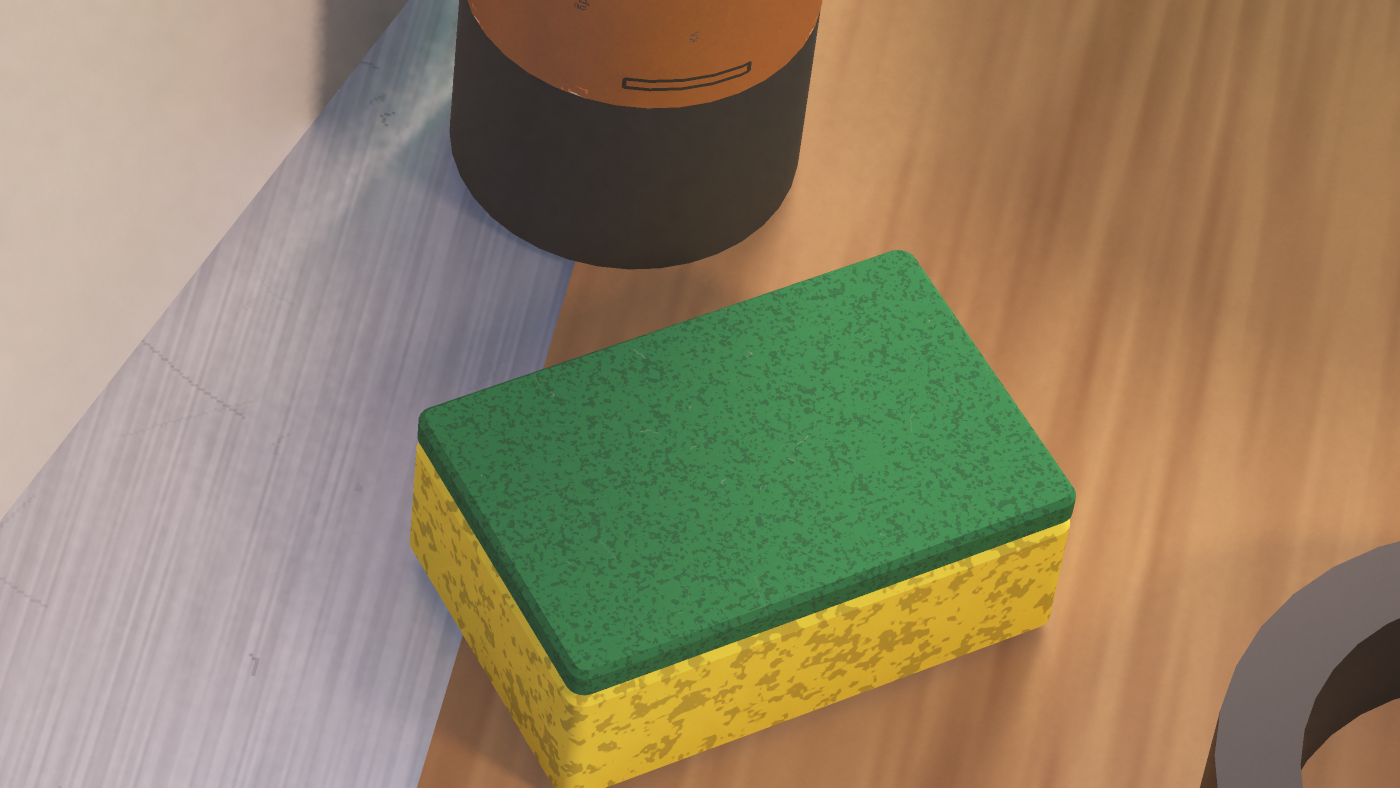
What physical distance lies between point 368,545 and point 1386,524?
6.56 inches

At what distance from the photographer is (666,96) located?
2.950 ft

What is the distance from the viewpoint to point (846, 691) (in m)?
0.874

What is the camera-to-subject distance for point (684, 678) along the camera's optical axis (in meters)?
0.848

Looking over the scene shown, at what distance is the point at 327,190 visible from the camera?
940 millimetres

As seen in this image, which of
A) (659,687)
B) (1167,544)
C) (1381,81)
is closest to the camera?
(659,687)

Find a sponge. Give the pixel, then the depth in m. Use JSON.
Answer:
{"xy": [737, 520], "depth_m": 0.856}

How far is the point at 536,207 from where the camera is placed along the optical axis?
0.926 meters

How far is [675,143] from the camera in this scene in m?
0.909

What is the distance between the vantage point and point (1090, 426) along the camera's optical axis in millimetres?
918

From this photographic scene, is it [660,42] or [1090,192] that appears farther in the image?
[1090,192]

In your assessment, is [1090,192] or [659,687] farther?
[1090,192]

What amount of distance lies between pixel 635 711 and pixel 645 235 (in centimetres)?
10.7

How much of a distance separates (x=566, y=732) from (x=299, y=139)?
146mm

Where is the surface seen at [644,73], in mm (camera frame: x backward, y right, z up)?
(-895, -9, 52)

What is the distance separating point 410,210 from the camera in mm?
938

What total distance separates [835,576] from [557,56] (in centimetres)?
10.4

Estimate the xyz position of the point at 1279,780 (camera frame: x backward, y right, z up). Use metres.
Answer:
(-0.845, 0.088, -0.059)
